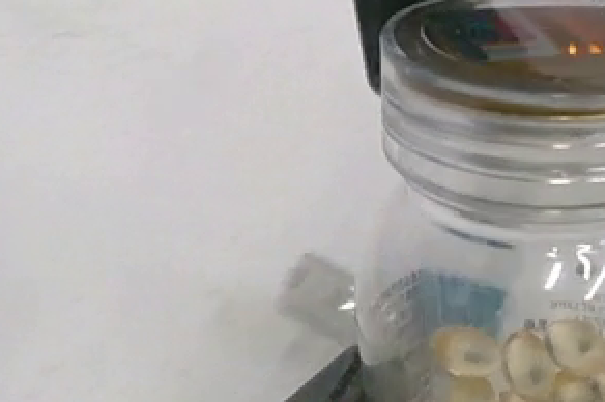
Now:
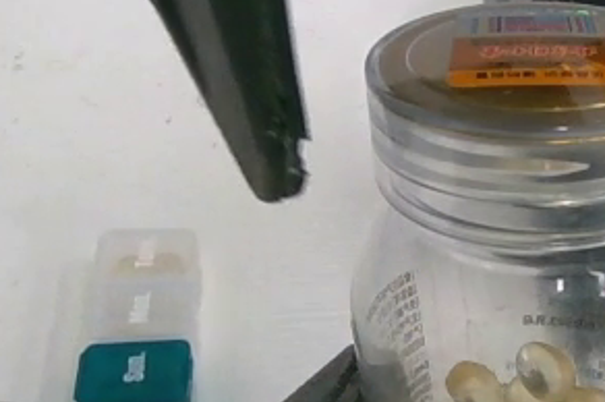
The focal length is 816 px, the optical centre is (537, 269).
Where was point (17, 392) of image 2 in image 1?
[355, 269]
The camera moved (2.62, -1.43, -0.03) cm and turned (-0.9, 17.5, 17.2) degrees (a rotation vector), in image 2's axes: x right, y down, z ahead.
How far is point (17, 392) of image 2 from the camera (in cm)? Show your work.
Same point in image 1: (355, 269)
Lens distortion: too large to triangulate
Estimated depth ~ 31.7 cm
